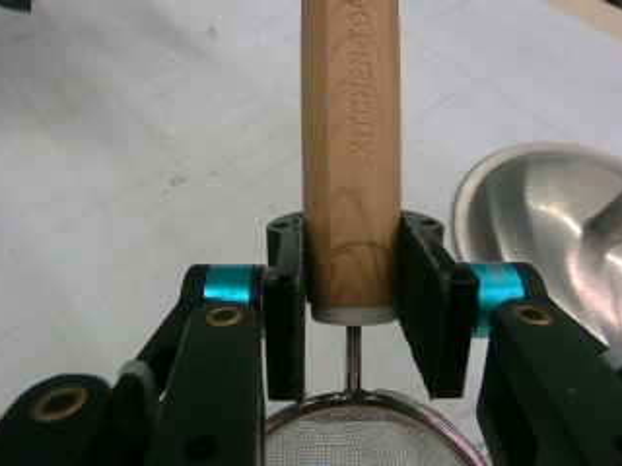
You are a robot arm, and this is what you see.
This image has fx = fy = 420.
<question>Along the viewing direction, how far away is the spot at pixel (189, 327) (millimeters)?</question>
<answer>The camera is 65 mm from the spot at pixel (189, 327).</answer>
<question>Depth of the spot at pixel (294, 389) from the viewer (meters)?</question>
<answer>Roughly 0.08 m from the viewpoint.</answer>
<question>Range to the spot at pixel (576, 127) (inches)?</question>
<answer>Looks like 11 in.</answer>
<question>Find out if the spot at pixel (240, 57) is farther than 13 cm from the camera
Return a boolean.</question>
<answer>true</answer>
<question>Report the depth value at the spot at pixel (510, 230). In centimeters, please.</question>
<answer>Somewhere near 22 cm.</answer>
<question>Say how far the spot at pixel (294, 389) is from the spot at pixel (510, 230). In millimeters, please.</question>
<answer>It comes to 186 mm.</answer>
